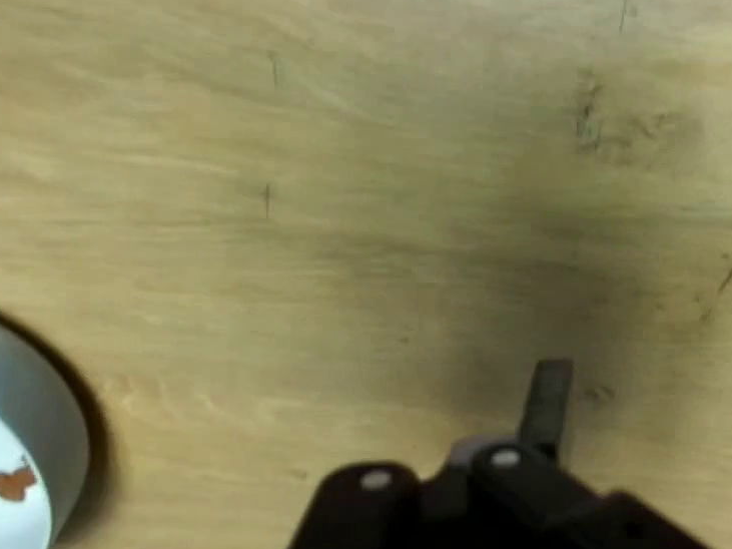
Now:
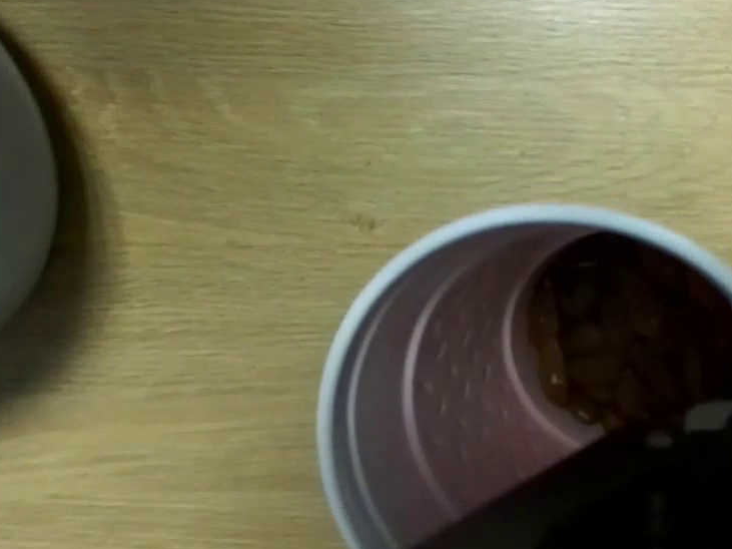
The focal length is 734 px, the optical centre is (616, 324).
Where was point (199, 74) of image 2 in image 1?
[194, 385]
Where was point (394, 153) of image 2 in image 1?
[326, 438]
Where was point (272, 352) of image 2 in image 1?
[230, 535]
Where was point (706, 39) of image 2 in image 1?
hidden
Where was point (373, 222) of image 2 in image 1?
[307, 473]
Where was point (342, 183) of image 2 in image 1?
[288, 451]
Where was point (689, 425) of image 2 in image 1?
on the gripper
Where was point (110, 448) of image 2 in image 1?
out of view
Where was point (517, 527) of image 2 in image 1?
on the gripper
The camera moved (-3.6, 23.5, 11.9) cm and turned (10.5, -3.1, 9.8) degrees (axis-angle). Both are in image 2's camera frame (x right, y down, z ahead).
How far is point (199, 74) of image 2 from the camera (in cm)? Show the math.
Same point in image 1: (194, 385)
Lens distortion: small
With the camera's turn undone = (194, 385) rotated by (-10.5, 3.1, -9.8) degrees = (257, 589)
Shift in y = 589 - 74 = 515 px
Pixels from centre = 589 - 324 = 265 px
Depth = (focal length * move down - pixels from centre * move ahead) / shift = (734 * 23.5 - 265 * 11.9) / 515 = (17249 - 3153.5) / 515 = 14095.5 / 515 = 27.4 cm
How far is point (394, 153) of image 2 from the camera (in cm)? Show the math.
Same point in image 1: (326, 438)
Lens distortion: small
With the camera's turn undone = (326, 438) rotated by (-10.5, 3.1, -9.8) degrees = (393, 624)
Shift in y = 624 - 153 = 471 px
Pixels from centre = 624 - 324 = 300 px
Depth = (focal length * move down - pixels from centre * move ahead) / shift = (734 * 23.5 - 300 * 11.9) / 471 = (17249 - 3570) / 471 = 13679 / 471 = 29.0 cm
